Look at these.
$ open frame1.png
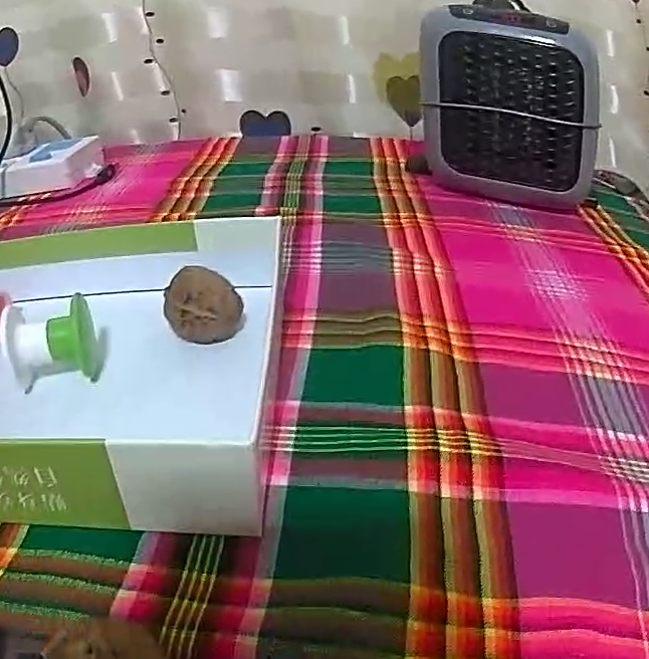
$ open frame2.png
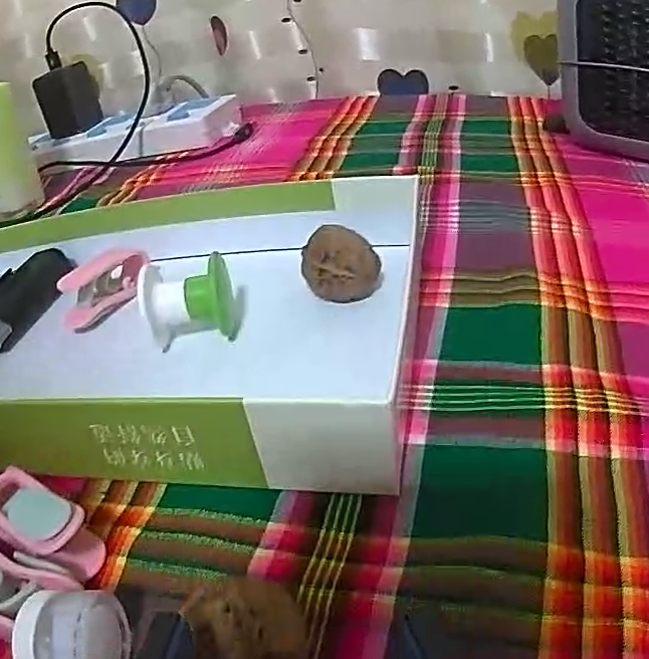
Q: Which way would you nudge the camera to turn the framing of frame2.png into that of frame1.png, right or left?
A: Right
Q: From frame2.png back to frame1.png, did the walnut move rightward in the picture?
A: No
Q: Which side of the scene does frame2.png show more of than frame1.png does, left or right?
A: Left
